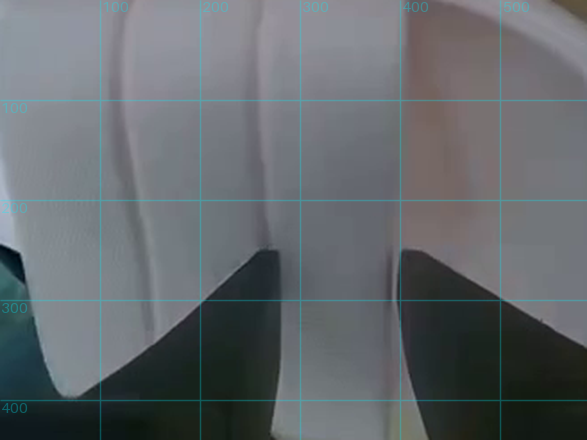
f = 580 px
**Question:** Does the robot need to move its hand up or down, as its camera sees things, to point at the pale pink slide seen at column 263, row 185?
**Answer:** up

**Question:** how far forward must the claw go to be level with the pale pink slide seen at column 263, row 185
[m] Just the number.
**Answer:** 0.014

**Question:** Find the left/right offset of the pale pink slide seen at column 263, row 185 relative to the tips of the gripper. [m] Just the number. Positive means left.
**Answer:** +0.016

